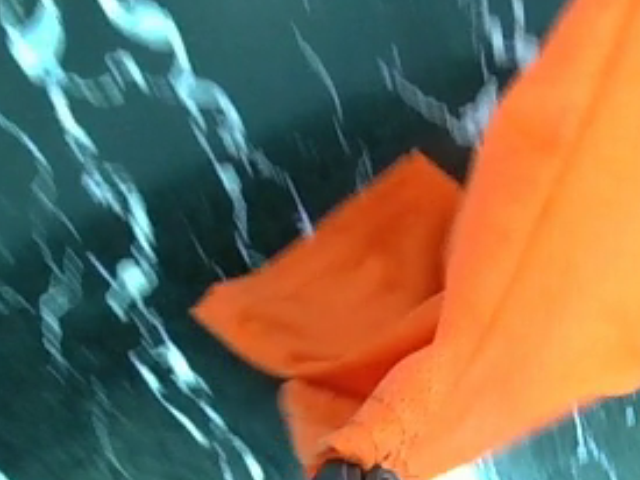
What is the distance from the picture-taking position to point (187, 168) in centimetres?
38.5

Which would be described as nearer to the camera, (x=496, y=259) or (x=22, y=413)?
(x=496, y=259)

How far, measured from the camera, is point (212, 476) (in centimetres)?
37.1

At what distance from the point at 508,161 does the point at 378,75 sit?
17.9 cm

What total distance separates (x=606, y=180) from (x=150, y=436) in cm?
21.9

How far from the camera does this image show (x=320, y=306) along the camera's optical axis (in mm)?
363

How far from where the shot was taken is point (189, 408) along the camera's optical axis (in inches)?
14.69

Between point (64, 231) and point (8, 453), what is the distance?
0.092 m

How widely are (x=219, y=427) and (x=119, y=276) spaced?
0.074 meters

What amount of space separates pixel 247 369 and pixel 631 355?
0.172m

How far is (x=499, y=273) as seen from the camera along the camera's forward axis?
0.747 feet

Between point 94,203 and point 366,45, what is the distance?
0.132 meters

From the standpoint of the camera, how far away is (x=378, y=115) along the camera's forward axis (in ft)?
1.300

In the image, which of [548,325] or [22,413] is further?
[22,413]

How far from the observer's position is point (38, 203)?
0.377 m

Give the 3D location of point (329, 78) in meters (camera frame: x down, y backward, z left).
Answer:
(-0.067, -0.396, -0.005)

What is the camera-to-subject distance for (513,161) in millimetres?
228

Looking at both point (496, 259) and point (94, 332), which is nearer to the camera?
point (496, 259)

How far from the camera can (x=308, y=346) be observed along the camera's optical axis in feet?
1.172

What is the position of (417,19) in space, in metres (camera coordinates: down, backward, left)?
(-0.093, -0.403, -0.042)

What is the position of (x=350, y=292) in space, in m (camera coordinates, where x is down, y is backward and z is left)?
(0.021, -0.363, -0.012)
